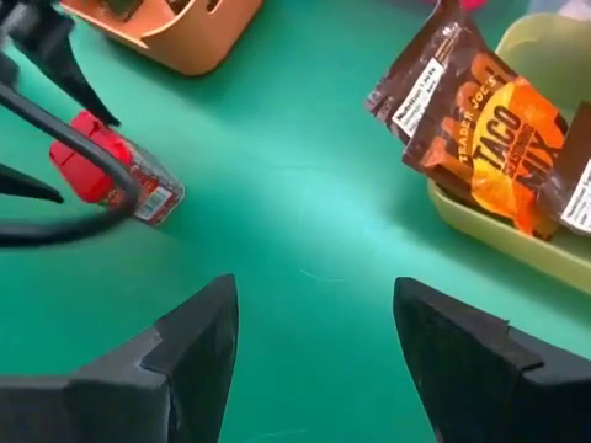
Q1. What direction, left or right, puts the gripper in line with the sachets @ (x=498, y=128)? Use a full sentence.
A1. The sachets @ (x=498, y=128) lies to the gripper's right.

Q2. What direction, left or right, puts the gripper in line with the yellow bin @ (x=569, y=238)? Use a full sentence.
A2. The yellow bin @ (x=569, y=238) lies to the gripper's right.

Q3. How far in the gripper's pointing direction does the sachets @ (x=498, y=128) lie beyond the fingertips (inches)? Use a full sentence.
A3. The sachets @ (x=498, y=128) lies ahead of the gripper tips, along the gripper axis, by 5 inches.

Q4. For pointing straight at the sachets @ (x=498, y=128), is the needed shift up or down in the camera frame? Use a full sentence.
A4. In this camera frame, the fingers aim at the sachets @ (x=498, y=128) once they move up.

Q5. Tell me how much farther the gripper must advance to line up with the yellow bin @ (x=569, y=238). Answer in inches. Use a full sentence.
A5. To be level with the yellow bin @ (x=569, y=238), the gripper must still advance 5 inches.

